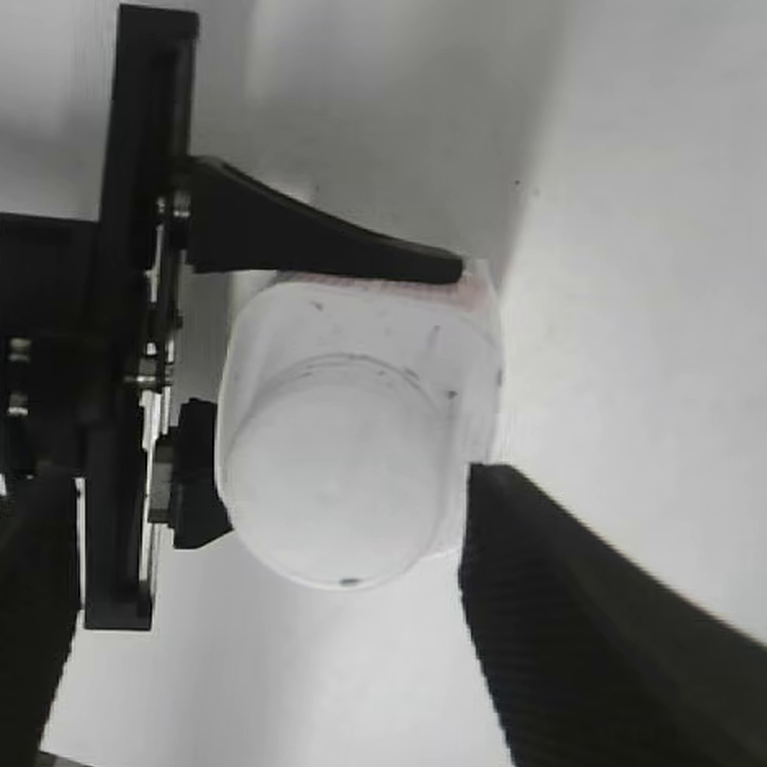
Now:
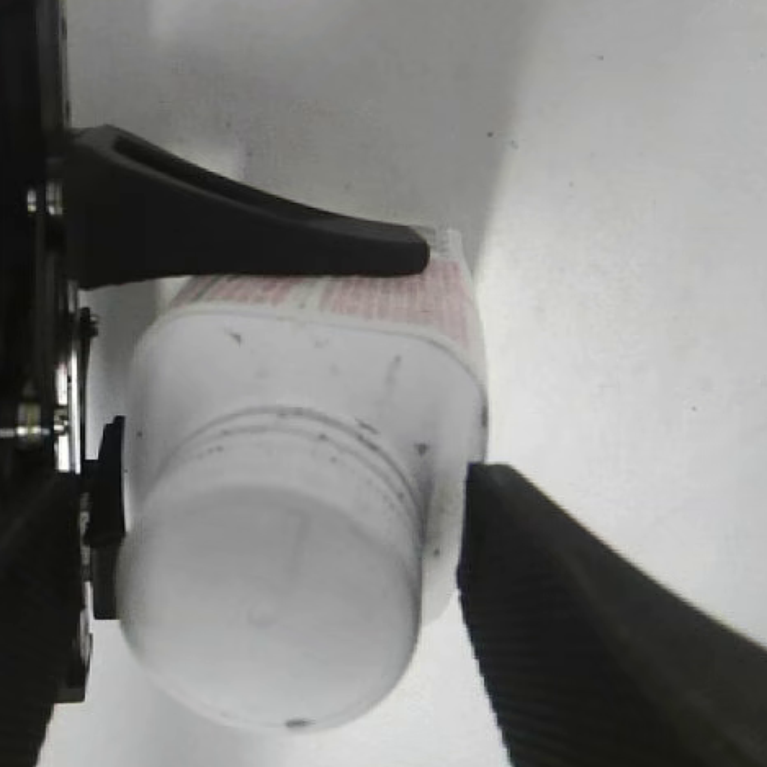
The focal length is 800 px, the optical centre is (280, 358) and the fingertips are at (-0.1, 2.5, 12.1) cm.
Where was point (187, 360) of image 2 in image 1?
[279, 321]
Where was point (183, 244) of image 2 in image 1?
[277, 245]
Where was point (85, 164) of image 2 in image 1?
[208, 180]
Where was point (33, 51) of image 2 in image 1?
[172, 92]
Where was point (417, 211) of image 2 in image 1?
[453, 243]
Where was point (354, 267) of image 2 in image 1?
[402, 275]
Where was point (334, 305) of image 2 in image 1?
[390, 291]
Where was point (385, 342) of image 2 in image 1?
[428, 315]
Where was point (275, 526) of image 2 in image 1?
[348, 423]
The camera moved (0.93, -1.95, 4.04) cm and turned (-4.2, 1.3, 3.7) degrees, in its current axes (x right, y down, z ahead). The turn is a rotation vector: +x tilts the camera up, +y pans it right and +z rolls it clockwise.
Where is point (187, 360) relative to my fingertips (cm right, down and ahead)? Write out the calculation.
In image 1: (279, 321)
Lens distortion: small
Corrected for the turn = (279, 321) rotated by (4.2, -1.3, -3.7) degrees = (256, 263)
Parallax in y = 263 − 360 = -97 px
Pixels from centre = 263 − 358 = -95 px
Depth = (focal length × move down − pixels from centre × move ahead) / parallax = (800 × (-1.95) − (-95) × 4.04) / (-97) = (-1560 − (-383.8)) / (-97) = -1176.2 / (-97) = 12.1 cm
Right of the camera = (x − centre x) × depth / focal length = (187 − 280) × 12.1 / 800 = -1.4 cm
Down from the camera = (y − centre y) × depth / focal length = (360 − 358) × 12.1 / 800 = 0.0 cm
Offset = (right, down, depth) − fingertips = (-1.4, 0.0, 12.1) − (-0.1, 2.5, 12.1) = (-1.3, -2.5, 0.0) cm
Between the fingers? no
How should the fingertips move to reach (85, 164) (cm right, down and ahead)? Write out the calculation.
In image 1: (208, 180)
Lens distortion: small
Corrected for the turn = (208, 180) rotated by (4.2, -1.3, -3.7) degrees = (175, 123)
Parallax in x = 175 − 85 = 90 px
Pixels from centre = 175 − 280 = -105 px
Depth = (focal length × move right − pixels from centre × move ahead) / parallax = (800 × 0.93 − (-105) × 4.04) / 90 = (744 − (-424.2)) / 90 = 1168.2 / 90 = 13.0 cm
Right of the camera = (x − centre x) × depth / focal length = (85 − 280) × 13.0 / 800 = -3.2 cm
Down from the camera = (y − centre y) × depth / focal length = (164 − 358) × 13.0 / 800 = -3.2 cm
Offset = (right, down, depth) − fingertips = (-3.2, -3.2, 13.0) − (-0.1, 2.5, 12.1) = (-3.1, -5.7, 0.9) cm
Between the fingers? no
